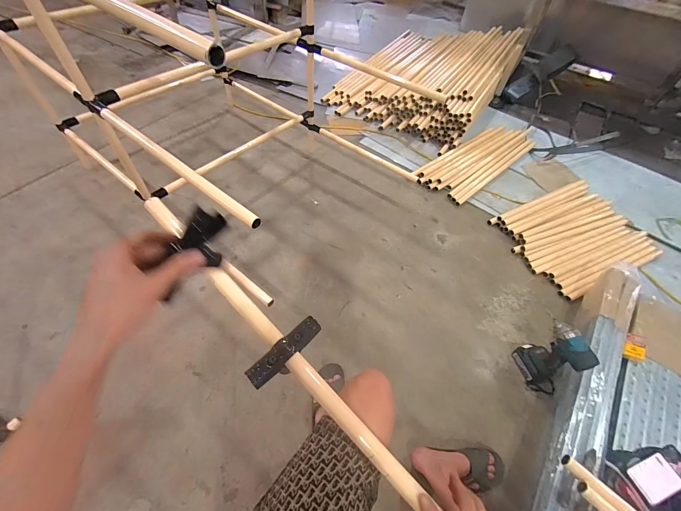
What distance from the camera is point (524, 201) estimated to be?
4.777 feet

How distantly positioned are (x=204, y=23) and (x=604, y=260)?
9.384 feet

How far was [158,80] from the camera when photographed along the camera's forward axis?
0.921m

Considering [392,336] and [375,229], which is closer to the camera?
[392,336]

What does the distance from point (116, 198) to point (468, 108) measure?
172.9cm

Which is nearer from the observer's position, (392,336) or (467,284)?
(392,336)

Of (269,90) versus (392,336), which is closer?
(392,336)

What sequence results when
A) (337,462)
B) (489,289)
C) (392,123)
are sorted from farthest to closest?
(392,123)
(489,289)
(337,462)

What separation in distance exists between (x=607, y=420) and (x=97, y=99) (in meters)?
1.586

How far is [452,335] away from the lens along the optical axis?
3.640ft

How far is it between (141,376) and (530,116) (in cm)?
232.5

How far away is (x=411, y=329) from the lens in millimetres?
1105

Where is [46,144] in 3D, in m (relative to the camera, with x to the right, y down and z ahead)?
(-1.292, -0.490, 1.366)

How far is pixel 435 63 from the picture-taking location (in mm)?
2085

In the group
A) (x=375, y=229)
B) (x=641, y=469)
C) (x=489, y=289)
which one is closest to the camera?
(x=641, y=469)

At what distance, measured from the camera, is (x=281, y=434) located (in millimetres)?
939

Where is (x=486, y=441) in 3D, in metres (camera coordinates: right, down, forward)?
(0.421, 0.538, 0.898)

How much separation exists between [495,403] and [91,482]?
1118 millimetres

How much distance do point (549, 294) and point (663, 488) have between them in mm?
648

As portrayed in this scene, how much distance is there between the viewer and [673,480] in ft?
2.317

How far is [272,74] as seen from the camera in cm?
230.6

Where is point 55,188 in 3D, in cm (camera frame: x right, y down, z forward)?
(-118.2, -27.9, 129.0)

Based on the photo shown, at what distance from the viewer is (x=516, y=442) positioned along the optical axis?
0.896 meters
